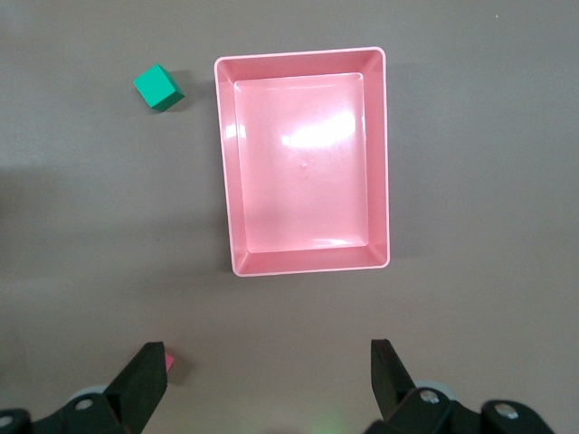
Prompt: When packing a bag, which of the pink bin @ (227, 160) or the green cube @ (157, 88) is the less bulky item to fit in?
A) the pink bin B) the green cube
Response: B) the green cube

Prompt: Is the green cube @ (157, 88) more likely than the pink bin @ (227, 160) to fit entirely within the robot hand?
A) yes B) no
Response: A) yes

